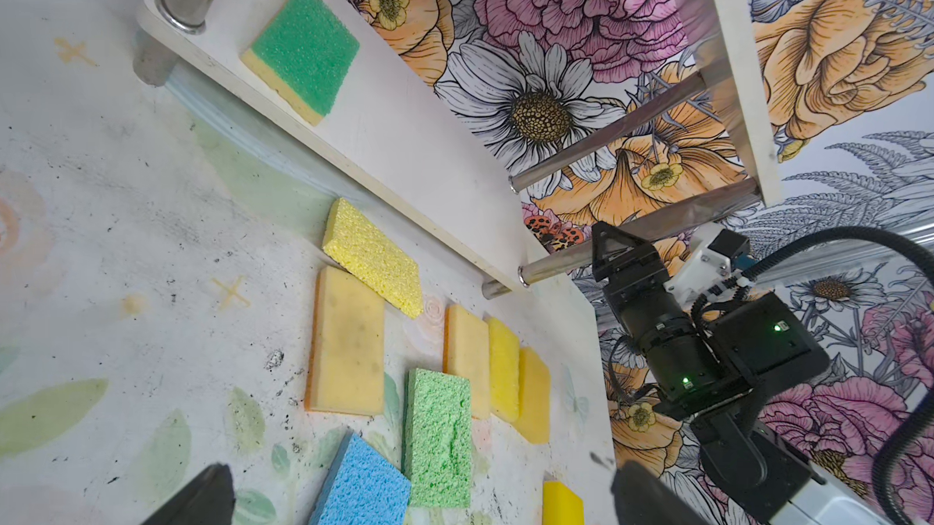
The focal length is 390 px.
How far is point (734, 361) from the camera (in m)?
0.35
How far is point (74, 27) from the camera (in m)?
0.27
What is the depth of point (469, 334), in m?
0.49
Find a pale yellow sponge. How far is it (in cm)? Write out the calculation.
Pixel: (356, 242)
Endpoints: (328, 220), (422, 298)
Apparent size = sqrt((422 - 328)^2 + (298 - 220)^2) = 122 px
Physical size ≈ 12.3 cm
Depth = focal length * physical size / apparent size = 390 * 12.3 / 122 = 39.3 cm
